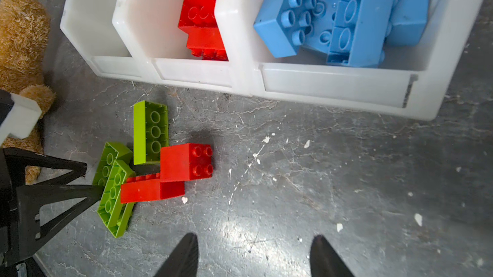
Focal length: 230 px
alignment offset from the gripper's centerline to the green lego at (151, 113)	left 12 cm; down 2 cm
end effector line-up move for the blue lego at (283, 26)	right 1 cm; up 7 cm
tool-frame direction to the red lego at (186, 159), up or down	down
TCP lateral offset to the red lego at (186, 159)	left 7 cm
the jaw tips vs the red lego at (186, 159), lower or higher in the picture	lower
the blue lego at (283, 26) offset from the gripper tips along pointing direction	9 cm
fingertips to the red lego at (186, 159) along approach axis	10 cm
